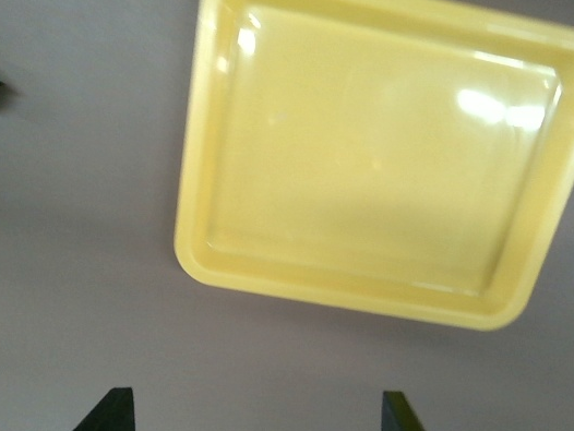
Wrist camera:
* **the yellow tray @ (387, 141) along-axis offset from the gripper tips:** 0.230 meters
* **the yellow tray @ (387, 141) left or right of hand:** right
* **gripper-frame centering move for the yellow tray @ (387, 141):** right 0.101 meters, up 0.128 meters
